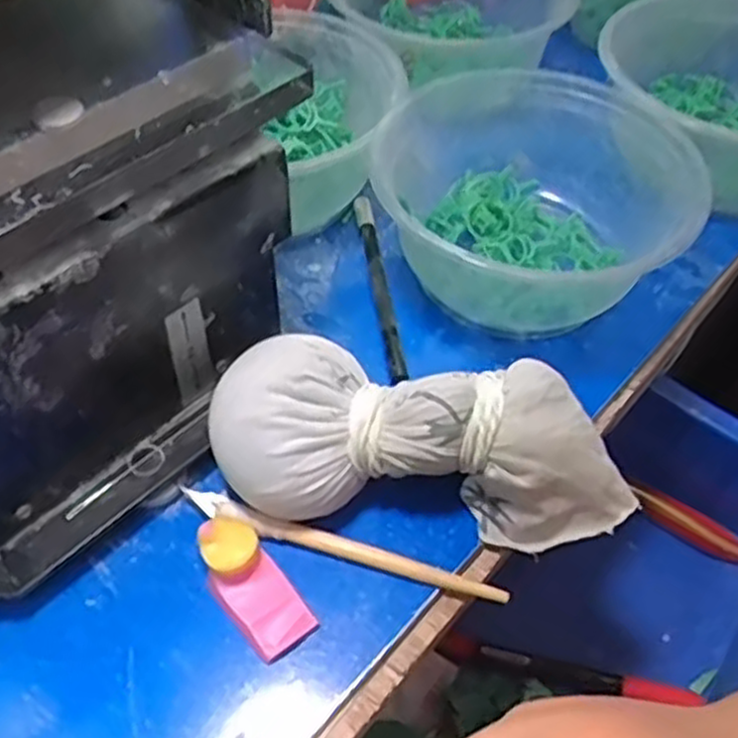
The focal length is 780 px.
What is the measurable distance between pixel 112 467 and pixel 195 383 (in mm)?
42

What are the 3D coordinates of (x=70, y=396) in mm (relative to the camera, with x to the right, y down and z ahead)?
(-93, 8, 243)

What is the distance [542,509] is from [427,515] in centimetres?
4.2

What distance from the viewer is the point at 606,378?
331 millimetres

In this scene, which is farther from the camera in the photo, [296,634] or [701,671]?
[701,671]

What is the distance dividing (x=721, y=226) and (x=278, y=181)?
0.247 meters

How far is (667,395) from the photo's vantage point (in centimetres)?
40.2

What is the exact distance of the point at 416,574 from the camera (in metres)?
0.269

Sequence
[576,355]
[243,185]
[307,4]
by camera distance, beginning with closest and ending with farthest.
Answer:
[243,185]
[576,355]
[307,4]

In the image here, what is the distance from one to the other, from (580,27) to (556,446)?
343 millimetres

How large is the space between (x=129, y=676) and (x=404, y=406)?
0.123m

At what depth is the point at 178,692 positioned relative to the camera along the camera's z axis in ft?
0.810

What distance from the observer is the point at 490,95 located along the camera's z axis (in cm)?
37.0

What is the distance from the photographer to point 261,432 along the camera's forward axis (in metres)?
0.255

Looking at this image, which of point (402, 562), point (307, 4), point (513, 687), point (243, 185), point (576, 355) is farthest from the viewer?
point (307, 4)

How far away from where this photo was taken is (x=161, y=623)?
26.0 cm

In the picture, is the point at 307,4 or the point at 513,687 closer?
the point at 513,687

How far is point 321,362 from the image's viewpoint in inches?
10.47

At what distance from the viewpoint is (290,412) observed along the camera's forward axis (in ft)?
0.847

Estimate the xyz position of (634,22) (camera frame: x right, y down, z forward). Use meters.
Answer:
(0.146, -0.191, 0.431)

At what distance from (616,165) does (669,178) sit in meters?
0.030

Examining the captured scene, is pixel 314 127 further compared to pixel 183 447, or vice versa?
pixel 314 127

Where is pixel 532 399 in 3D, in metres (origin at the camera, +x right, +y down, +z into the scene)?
(0.054, 0.010, 0.260)
